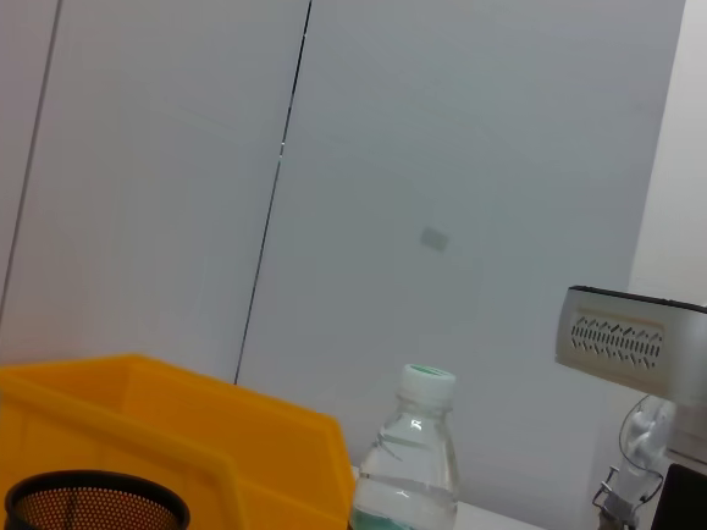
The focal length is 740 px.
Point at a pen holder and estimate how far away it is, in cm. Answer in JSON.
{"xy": [98, 509], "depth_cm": 37.6}
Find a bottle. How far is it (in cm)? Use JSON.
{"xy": [408, 458], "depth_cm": 41.8}
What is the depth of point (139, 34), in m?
0.58
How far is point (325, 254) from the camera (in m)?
0.86
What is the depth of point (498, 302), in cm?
80.2
